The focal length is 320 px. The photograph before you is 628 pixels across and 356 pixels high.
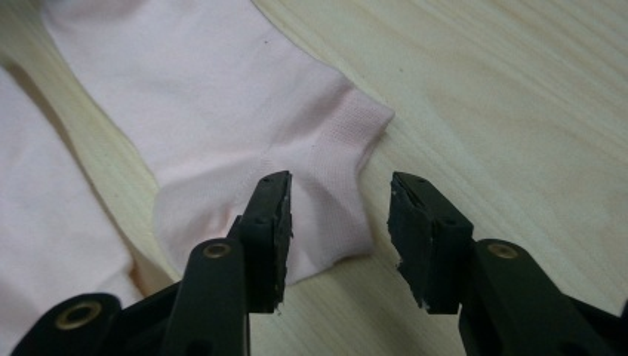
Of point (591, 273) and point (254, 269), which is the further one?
point (591, 273)

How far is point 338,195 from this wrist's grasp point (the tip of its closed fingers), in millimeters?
13

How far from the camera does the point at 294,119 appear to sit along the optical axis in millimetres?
133

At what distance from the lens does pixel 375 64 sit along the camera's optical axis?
136mm

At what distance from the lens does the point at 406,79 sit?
0.437ft

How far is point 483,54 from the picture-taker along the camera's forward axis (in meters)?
0.13

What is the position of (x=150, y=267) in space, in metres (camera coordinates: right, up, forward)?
(-0.064, -0.035, 0.126)

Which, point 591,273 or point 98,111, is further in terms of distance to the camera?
point 98,111

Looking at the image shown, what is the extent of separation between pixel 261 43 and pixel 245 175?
6.0cm

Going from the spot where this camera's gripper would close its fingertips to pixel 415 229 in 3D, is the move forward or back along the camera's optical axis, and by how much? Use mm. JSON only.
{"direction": "back", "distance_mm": 32}

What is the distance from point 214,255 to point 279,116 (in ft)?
0.26

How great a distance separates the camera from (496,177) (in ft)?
0.40

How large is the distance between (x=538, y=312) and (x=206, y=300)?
5.4cm

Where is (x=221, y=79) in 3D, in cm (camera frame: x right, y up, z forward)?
(-4.0, 4.3, 14.0)

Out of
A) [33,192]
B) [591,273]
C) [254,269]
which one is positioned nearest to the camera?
[254,269]

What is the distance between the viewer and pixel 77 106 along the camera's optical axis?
0.14 metres

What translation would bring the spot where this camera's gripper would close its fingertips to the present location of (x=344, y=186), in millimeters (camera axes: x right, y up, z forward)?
(3, 3, 14)

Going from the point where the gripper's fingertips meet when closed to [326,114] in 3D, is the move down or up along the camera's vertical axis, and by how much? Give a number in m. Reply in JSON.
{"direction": "up", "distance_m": 0.032}

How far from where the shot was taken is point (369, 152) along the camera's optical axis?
0.13 metres

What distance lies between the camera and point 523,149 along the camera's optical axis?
0.12m

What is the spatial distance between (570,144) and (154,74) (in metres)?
0.17

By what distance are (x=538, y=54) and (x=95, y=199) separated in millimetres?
193

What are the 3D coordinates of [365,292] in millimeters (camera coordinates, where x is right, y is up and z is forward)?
(19, -42, 118)

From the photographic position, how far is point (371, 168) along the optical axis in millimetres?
127

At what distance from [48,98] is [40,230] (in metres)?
0.06

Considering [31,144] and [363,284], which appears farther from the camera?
[31,144]

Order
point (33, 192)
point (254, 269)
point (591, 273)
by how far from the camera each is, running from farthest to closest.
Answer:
point (33, 192)
point (591, 273)
point (254, 269)
